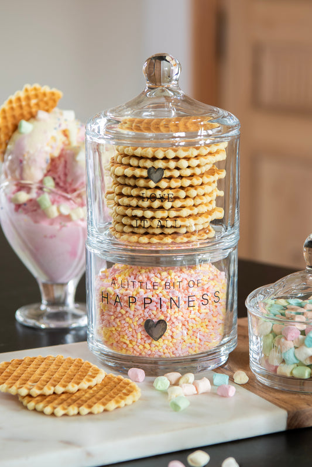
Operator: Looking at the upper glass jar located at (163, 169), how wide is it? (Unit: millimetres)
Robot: approximately 117 millimetres
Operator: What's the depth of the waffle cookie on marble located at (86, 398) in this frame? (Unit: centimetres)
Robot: approximately 75.2 centimetres
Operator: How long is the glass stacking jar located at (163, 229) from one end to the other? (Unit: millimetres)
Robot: approximately 251 millimetres
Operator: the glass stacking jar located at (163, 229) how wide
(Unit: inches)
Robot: approximately 4.7 inches
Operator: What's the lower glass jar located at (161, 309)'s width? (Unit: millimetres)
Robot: approximately 118 millimetres
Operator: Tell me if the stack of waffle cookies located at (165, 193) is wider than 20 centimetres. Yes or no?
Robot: no
